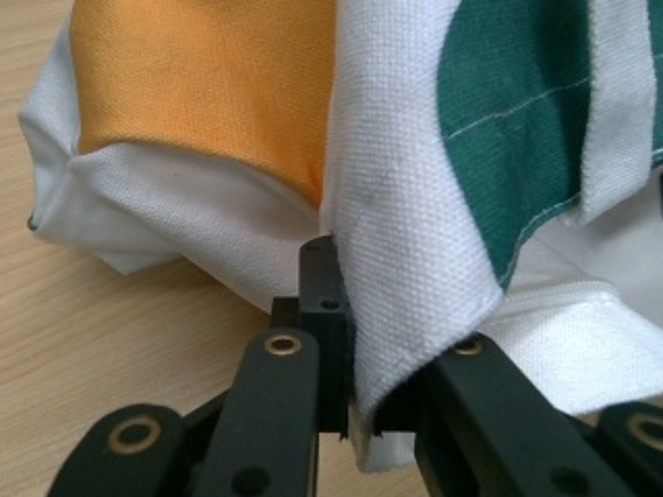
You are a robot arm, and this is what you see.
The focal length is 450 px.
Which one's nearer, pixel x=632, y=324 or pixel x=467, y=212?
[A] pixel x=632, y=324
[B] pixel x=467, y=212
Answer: B
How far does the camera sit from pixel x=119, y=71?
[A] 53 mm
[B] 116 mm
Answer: B
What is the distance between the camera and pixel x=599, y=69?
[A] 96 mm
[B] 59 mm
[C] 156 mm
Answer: A
